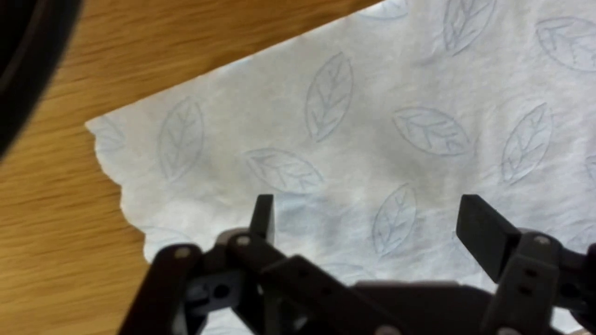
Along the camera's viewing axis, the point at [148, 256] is seventeen centimetres out.
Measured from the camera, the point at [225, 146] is sixteen centimetres away.
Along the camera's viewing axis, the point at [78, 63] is fifteen centimetres out.
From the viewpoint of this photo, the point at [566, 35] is fifteen centimetres away.
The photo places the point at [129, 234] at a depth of seventeen centimetres.
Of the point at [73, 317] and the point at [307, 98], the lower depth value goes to the point at [307, 98].
